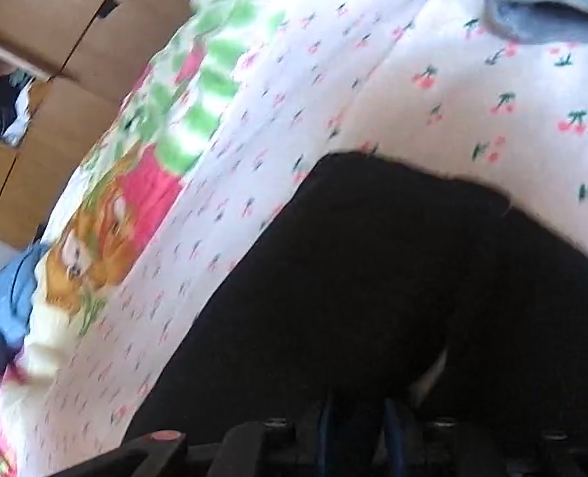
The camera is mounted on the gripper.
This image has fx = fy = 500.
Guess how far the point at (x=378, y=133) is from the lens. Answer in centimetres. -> Estimated at 22.0 cm.
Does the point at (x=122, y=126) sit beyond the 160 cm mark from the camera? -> No
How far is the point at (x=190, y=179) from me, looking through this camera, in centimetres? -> Looks like 40.5 cm.
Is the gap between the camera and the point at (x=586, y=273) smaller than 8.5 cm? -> No
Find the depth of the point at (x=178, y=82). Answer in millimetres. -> 652 mm.
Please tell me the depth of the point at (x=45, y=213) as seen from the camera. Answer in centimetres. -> That's 217.9 cm.
